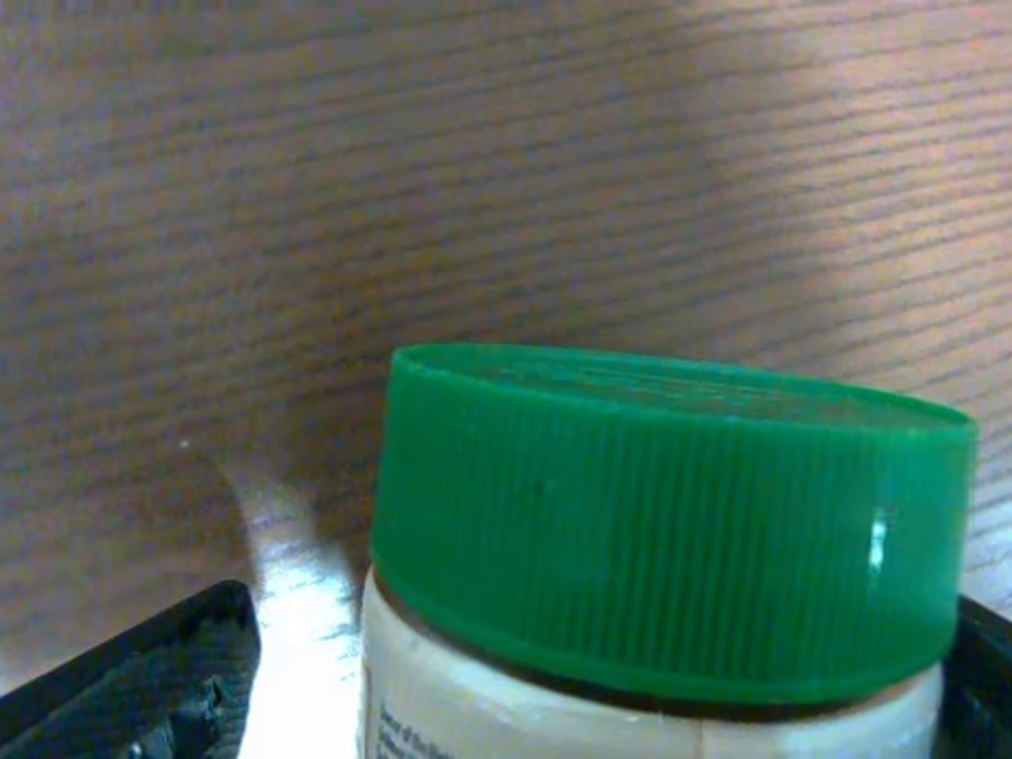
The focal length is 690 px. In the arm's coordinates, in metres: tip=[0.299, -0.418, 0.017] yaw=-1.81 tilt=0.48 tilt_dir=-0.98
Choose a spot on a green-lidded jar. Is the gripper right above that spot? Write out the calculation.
Green-lidded jar: at (663, 526)
Going straight down, the gripper lands at: (521, 565)
Gap right in the image ≈ -0.004 m
Gap up in the image ≈ 0.025 m
Image right, in the arm's axes = (cos(yaw), sin(yaw)) = (cos(-1.81), sin(-1.81)) = (-0.237, -0.972)
Image up, in the arm's axes = (-sin(yaw), cos(yaw)) = (0.972, -0.237)
Move = gap right × image right + gap up × image up = -0.004 × (-0.237, -0.972) + 0.025 × (0.972, -0.237) = (0.025, -0.002) m
Target = tip + move = (0.299, -0.418) + (0.025, -0.002) = (0.324, -0.420) m
Distance to move = √(0.025² + (-0.002)²) = 0.025 m
Lined up (within 0.02 m)? 0.025 ≥ 0.02, so no
